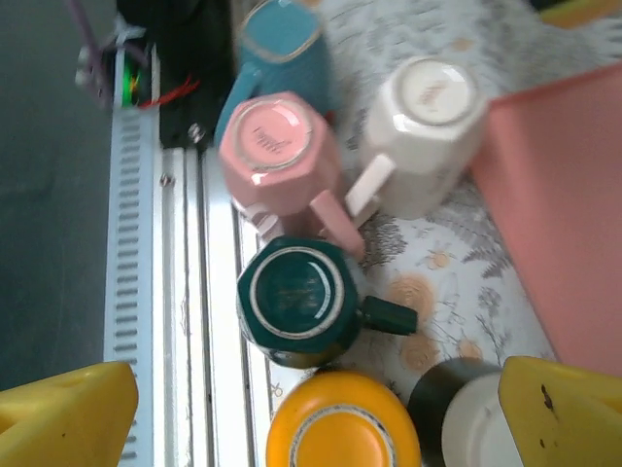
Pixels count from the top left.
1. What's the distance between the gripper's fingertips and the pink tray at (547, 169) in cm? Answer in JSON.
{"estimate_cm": 31.0}
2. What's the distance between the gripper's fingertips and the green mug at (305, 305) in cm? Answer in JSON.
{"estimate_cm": 9.6}
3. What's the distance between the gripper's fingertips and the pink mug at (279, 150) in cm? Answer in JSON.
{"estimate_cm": 14.6}
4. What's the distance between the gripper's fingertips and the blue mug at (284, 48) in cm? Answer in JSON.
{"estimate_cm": 21.6}
